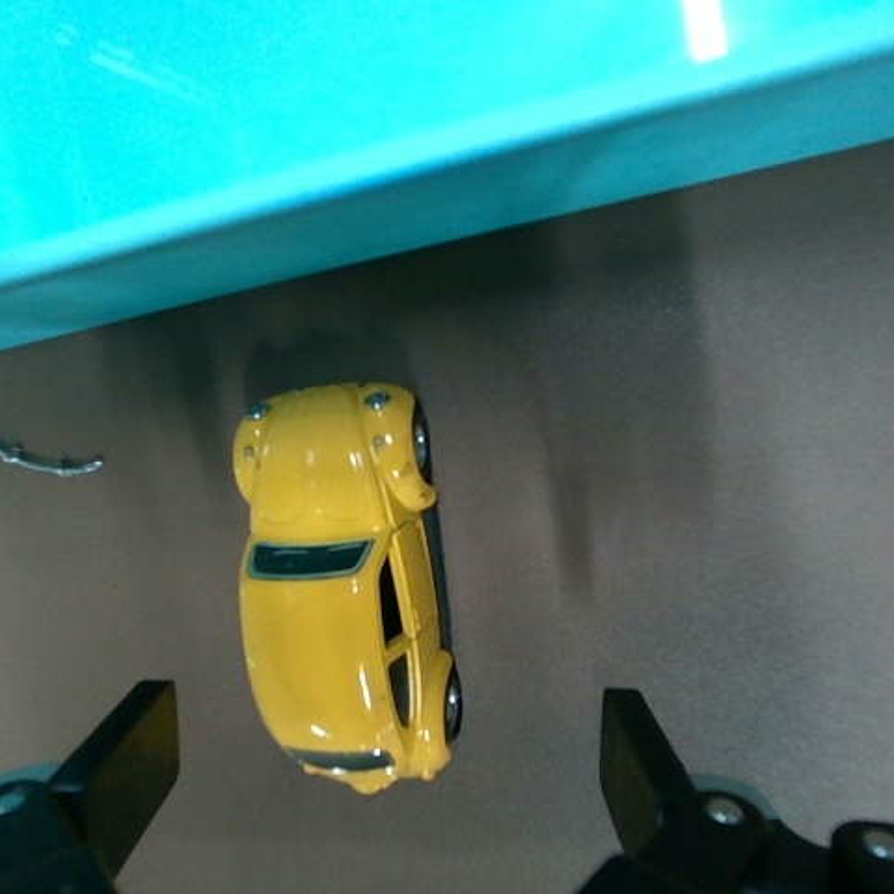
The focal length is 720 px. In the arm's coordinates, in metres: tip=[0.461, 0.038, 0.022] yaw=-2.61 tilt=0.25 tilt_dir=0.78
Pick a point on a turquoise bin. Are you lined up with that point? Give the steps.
Turquoise bin: pixel (300, 110)
Spot straight below the gripper: (392, 724)
Error right in the picture ≈ -0.030 m
Error up in the picture ≈ 0.146 m
Picture right, in the arm's axes = (cos(yaw), sin(yaw)) = (cos(-2.61), sin(-2.61)) = (-0.862, -0.507)
Picture up, in the arm's axes = (-sin(yaw), cos(yaw)) = (0.507, -0.862)
Move = error right × picture right + error up × picture up = -0.030 × (-0.862, -0.507) + 0.146 × (0.507, -0.862) = (0.100, -0.111) m
Goal = tip + move = (0.461, 0.038) + (0.100, -0.111) = (0.561, -0.073) m
Length of the move = √(0.100² + (-0.111)²) = 0.149 m
Lined up (within 0.02 m)? 0.149 ≥ 0.02, so no
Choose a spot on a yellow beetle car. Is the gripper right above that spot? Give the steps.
Yellow beetle car: pixel (343, 596)
Spot straight below the gripper: (392, 724)
Error right in the picture ≈ -0.010 m
Error up in the picture ≈ 0.031 m
Picture right, in the arm's axes = (cos(yaw), sin(yaw)) = (cos(-2.61), sin(-2.61)) = (-0.862, -0.507)
Picture up, in the arm's axes = (-sin(yaw), cos(yaw)) = (0.507, -0.862)
Move = error right × picture right + error up × picture up = -0.010 × (-0.862, -0.507) + 0.031 × (0.507, -0.862) = (0.024, -0.022) m
Goal = tip + move = (0.461, 0.038) + (0.024, -0.022) = (0.485, 0.016) m
Length of the move = √(0.024² + (-0.022)²) = 0.033 m
Lined up (within 0.02 m)? 0.033 ≥ 0.02, so no
